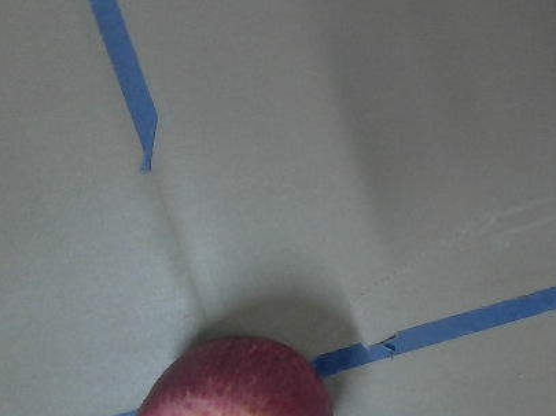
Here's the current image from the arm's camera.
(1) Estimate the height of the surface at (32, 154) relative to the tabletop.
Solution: roughly 0 mm
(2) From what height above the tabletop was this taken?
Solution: roughly 255 mm
